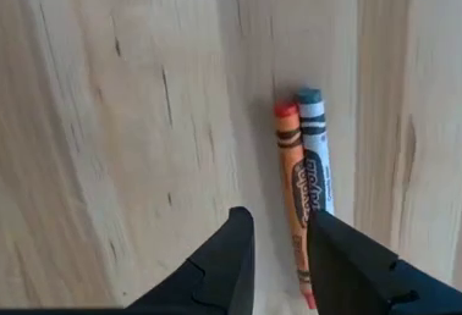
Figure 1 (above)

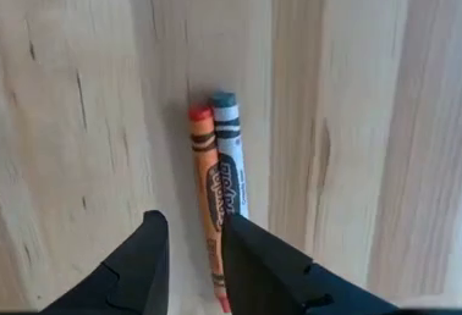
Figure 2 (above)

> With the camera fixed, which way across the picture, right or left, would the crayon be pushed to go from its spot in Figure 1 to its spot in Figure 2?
Left
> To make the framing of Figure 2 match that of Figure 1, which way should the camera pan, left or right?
Left
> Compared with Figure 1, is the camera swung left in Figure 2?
No
